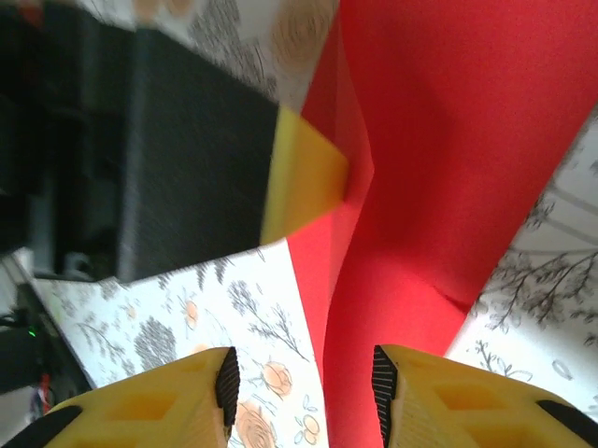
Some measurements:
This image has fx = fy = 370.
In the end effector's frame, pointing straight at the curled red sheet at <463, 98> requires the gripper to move up.
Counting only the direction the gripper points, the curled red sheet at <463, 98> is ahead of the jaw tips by 5.3 centimetres.
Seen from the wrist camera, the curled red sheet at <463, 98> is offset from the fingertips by 5.1 centimetres right.
